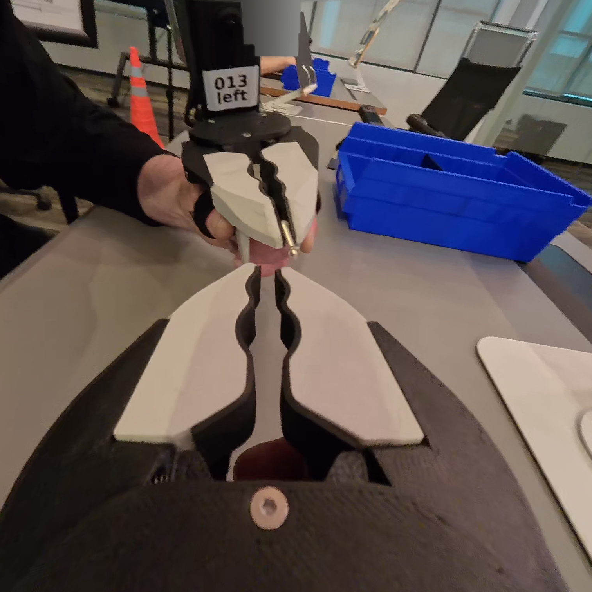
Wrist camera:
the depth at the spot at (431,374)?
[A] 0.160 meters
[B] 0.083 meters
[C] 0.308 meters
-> B
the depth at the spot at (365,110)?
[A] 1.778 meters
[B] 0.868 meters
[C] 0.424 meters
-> B
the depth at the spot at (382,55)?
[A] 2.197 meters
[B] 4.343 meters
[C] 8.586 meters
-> B
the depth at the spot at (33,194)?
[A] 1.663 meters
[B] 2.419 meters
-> A
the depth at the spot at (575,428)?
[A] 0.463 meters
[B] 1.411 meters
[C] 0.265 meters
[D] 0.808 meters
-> C
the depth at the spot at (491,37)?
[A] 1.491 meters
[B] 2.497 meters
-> A
